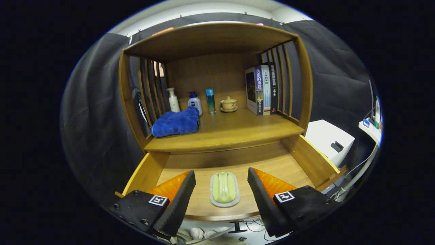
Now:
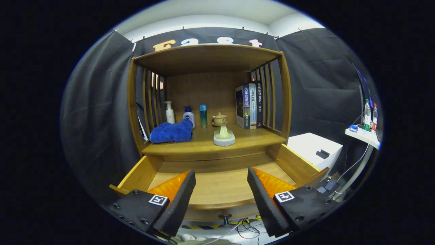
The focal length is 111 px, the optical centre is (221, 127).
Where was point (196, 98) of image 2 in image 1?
[202, 83]
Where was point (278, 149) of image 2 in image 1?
[295, 140]
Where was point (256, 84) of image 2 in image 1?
[269, 66]
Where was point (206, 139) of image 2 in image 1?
[214, 129]
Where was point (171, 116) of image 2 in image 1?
[174, 103]
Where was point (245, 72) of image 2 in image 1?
[254, 54]
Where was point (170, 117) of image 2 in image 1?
[174, 105]
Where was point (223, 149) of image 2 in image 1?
[233, 142]
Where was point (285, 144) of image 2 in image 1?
[303, 135]
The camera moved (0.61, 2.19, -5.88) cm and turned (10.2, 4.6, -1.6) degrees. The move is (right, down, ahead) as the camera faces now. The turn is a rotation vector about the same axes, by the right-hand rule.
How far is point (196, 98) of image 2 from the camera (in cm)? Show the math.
Same point in image 1: (202, 83)
Lens distortion: too large to triangulate
Depth by eye: about 65.2 cm
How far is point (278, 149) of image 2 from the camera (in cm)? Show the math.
Same point in image 1: (295, 140)
Lens distortion: too large to triangulate
Depth by eye: about 40.1 cm
